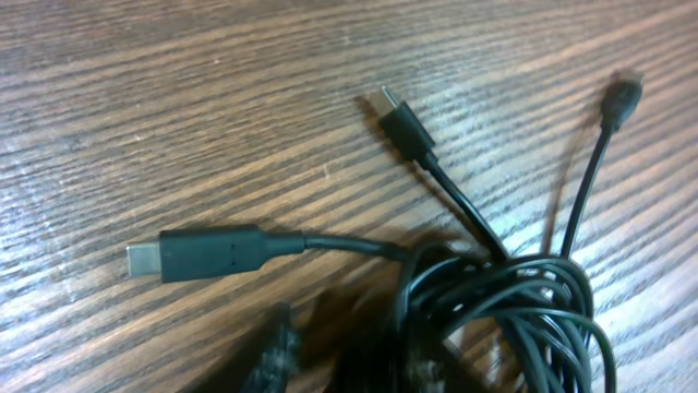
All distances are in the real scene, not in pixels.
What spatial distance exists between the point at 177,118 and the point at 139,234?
3.2cm

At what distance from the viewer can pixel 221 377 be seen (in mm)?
58

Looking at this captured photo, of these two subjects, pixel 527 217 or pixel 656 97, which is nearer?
pixel 527 217

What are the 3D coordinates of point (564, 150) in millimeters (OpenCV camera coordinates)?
(85, -19, 139)

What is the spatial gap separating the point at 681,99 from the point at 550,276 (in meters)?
0.128

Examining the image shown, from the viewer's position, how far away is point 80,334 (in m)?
0.087

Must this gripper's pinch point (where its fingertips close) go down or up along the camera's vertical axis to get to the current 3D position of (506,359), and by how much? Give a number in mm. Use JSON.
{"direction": "down", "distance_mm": 21}

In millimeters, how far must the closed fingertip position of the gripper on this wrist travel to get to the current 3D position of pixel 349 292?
11

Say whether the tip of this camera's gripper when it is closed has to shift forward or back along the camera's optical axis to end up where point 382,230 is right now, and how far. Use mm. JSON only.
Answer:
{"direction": "forward", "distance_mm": 18}

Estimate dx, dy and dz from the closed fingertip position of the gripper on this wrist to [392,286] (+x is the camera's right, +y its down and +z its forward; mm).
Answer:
(14, -6, 14)

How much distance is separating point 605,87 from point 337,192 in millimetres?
126

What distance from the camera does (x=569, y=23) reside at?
14.0 centimetres

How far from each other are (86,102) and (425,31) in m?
0.102

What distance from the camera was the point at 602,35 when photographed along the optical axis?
0.480 feet

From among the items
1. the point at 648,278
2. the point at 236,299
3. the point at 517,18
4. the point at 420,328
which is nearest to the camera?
the point at 420,328

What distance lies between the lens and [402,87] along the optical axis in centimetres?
11.6

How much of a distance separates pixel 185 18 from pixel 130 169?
4.3 cm

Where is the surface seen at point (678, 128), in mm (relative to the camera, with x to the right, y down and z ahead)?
(154, -32, 163)

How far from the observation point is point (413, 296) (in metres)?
0.095

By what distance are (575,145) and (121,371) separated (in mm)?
171

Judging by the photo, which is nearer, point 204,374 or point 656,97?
point 204,374

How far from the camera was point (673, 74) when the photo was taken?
161 mm

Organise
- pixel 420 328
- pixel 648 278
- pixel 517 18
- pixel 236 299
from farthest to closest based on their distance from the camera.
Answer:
pixel 648 278 → pixel 517 18 → pixel 236 299 → pixel 420 328

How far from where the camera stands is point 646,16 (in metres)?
0.155

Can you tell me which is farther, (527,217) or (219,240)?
(527,217)

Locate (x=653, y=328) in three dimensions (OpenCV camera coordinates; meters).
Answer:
(0.135, 0.058, 0.155)

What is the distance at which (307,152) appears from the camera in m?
0.105
